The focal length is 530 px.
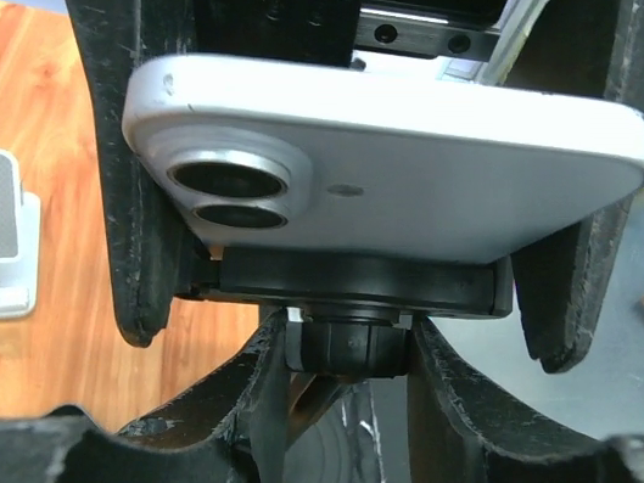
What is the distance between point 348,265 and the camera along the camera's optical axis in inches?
4.70

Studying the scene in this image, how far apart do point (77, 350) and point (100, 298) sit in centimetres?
4.4

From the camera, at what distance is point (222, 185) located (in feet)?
0.255

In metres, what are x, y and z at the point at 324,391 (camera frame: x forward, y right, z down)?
(0.137, 0.001, 0.039)

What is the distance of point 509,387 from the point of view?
43.9 centimetres

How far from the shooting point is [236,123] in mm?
65

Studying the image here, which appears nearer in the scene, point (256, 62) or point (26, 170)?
point (256, 62)

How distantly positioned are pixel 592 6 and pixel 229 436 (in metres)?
0.093

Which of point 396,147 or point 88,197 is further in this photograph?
point 88,197

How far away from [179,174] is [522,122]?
0.152 ft

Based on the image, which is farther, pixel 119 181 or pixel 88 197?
pixel 88 197

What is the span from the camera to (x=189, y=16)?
0.341 ft

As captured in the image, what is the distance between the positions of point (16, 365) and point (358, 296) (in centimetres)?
31.7

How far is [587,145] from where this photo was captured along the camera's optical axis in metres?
0.063

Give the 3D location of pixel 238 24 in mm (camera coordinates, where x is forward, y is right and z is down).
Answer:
(107, -16, -43)

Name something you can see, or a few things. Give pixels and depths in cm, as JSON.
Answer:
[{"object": "silver phone", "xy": [416, 135], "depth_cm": 6.4}]

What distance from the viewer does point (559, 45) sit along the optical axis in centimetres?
10.2

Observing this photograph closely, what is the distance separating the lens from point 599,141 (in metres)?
0.063
